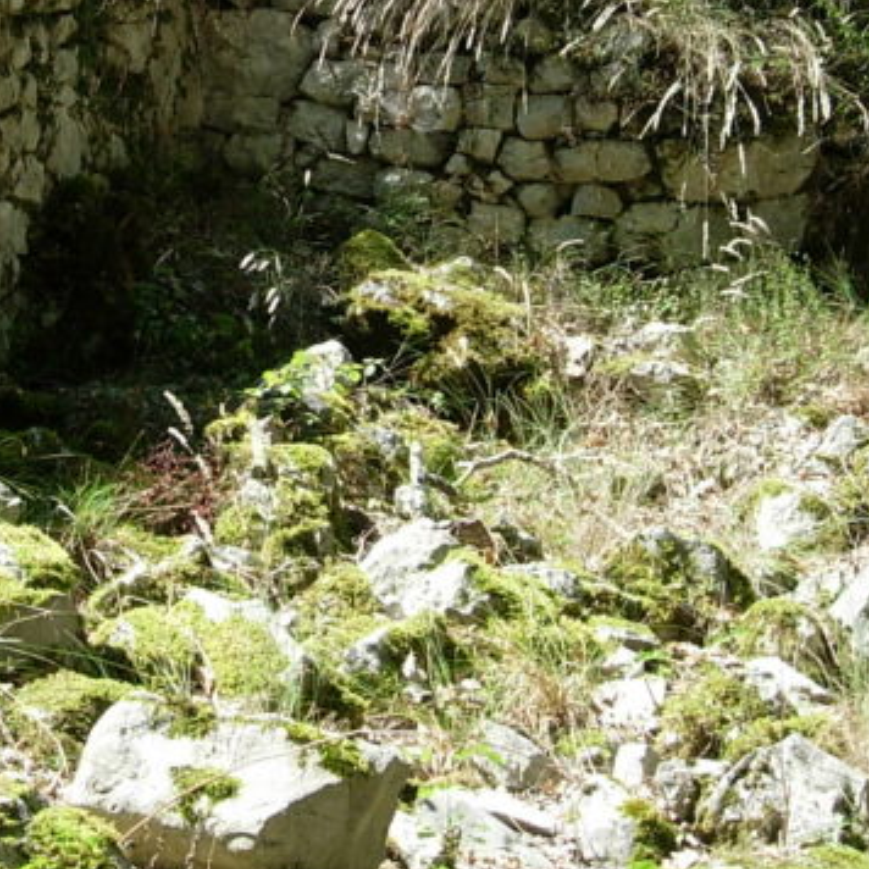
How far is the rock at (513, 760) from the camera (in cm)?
370.0
